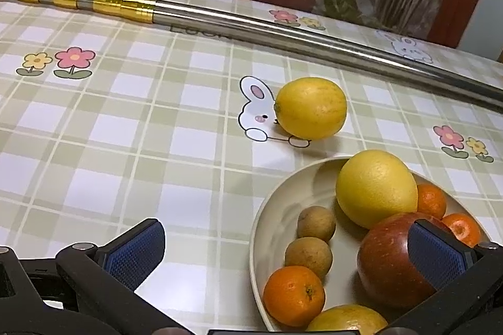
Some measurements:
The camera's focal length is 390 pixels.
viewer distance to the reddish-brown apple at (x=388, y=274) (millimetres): 200
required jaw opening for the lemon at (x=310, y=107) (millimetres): 61
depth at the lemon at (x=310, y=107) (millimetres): 316
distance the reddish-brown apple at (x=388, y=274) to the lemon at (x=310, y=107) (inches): 6.2
